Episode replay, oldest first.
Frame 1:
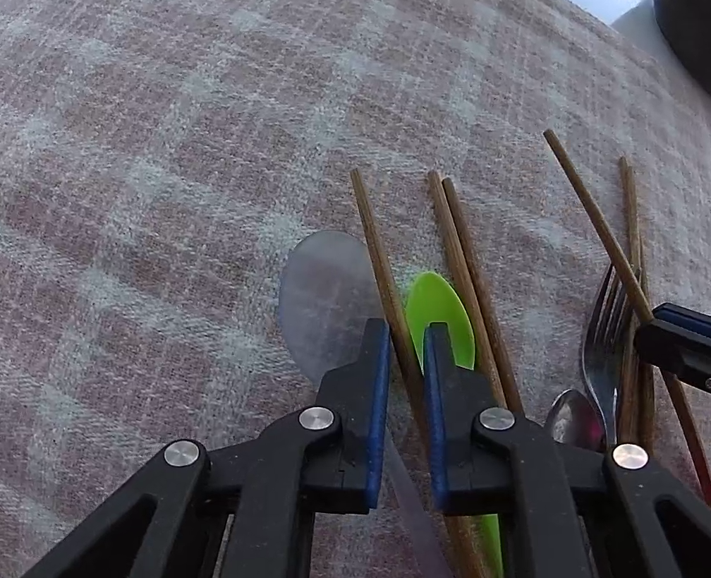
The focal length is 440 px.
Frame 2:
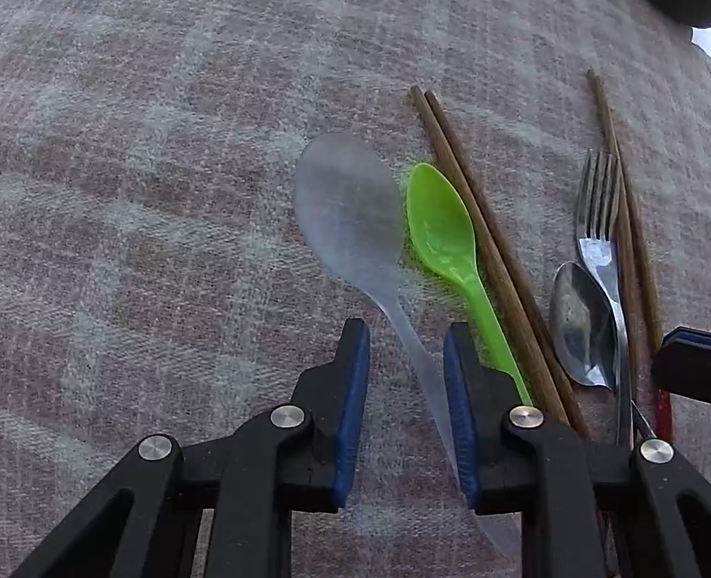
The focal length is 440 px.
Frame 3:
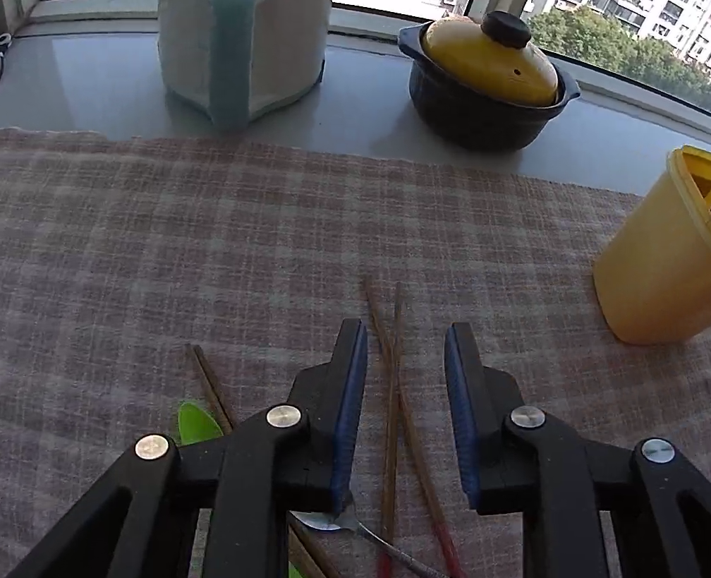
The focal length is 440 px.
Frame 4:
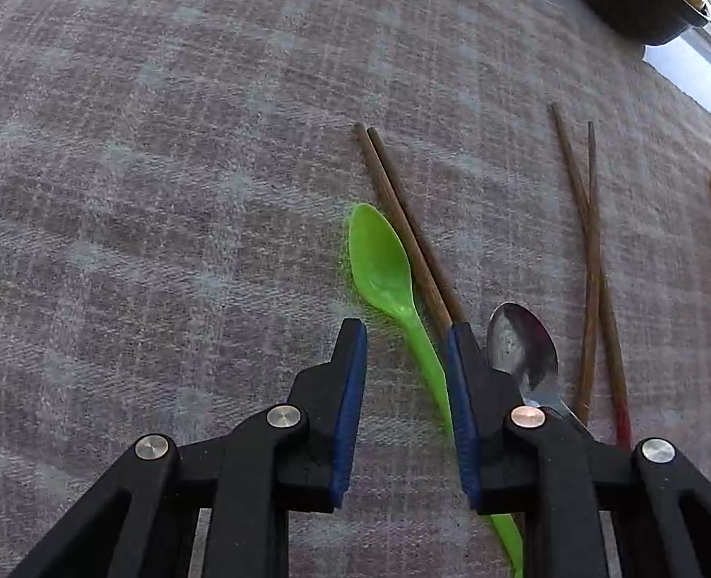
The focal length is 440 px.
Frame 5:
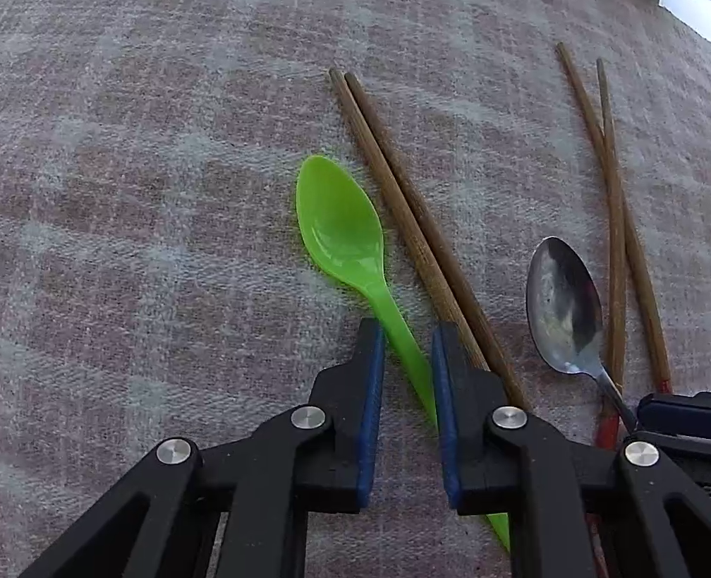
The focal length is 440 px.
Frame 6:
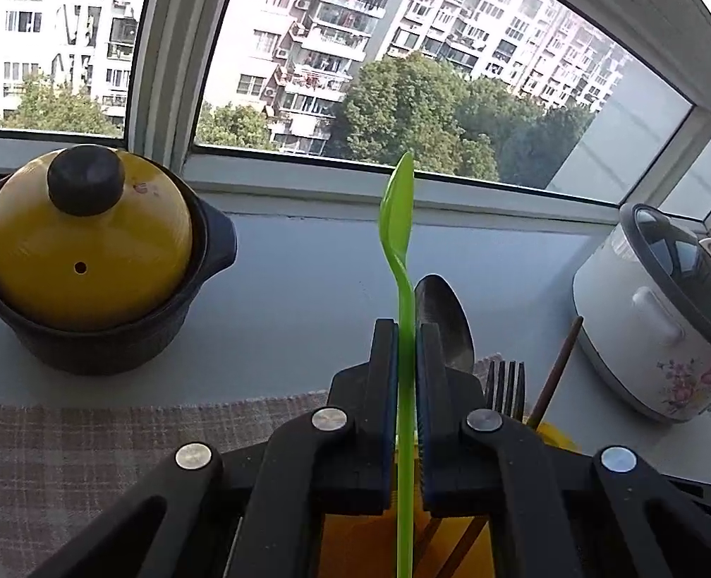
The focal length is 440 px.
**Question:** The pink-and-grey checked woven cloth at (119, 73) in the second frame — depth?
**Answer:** 0.136 metres

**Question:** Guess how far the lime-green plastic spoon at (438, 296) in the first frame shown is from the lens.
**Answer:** 0.136 metres

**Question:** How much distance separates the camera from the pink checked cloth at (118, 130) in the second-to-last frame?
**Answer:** 0.126 metres

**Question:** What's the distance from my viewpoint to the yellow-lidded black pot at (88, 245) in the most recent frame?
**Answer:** 0.207 metres

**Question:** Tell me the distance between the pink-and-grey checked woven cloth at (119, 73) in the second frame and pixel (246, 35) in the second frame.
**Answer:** 0.055 metres

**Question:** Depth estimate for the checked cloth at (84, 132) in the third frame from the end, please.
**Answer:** 0.137 metres

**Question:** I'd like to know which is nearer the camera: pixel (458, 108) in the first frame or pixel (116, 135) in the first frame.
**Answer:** pixel (116, 135) in the first frame

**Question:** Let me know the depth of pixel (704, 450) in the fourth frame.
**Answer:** 0.203 metres

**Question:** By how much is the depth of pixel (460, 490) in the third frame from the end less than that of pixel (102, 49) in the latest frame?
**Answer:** 0.143 metres

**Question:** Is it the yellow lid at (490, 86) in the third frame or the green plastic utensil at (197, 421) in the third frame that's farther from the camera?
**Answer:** the yellow lid

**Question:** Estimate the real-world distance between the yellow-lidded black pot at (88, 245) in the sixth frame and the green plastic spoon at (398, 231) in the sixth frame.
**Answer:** 0.176 metres

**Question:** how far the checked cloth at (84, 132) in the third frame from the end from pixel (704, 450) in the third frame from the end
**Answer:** 0.377 metres

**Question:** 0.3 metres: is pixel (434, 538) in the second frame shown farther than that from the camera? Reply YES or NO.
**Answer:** NO

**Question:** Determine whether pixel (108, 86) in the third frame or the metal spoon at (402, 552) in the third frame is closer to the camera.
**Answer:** the metal spoon at (402, 552) in the third frame

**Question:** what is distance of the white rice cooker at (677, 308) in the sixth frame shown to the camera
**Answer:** 0.327 metres

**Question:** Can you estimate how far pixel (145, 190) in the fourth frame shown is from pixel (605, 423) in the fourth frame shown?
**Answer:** 0.226 metres

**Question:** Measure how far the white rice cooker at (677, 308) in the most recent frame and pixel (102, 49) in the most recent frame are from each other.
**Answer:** 0.579 metres

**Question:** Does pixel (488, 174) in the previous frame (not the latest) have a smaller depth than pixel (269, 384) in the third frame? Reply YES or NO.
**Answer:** YES

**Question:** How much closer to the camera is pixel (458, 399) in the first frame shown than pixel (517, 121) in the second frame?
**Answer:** 0.082 metres

